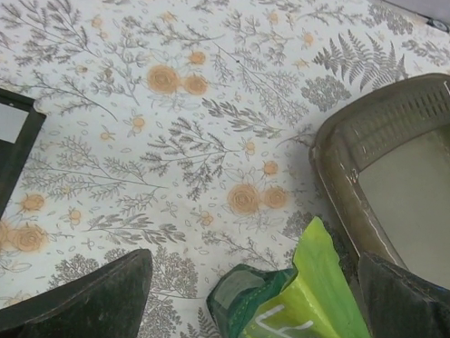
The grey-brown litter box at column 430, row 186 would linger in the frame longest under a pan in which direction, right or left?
right

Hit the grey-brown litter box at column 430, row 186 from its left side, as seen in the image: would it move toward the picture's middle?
no

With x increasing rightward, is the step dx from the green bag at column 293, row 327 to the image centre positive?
no

